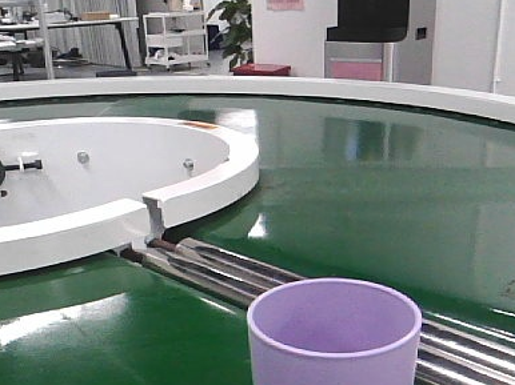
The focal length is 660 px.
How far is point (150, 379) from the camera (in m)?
0.43
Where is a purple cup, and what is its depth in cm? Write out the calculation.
Location: (334, 357)
Edges: (252, 355), (415, 368)
Size in pixels = √((415 - 252)² + (368 - 355)²) = 164 px
Actual size ≈ 7.0 cm
Depth = focal length × actual size / size in pixels = 660 × 7.0 / 164 = 28.2 cm
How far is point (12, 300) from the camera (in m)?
0.55
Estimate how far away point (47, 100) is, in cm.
152.0
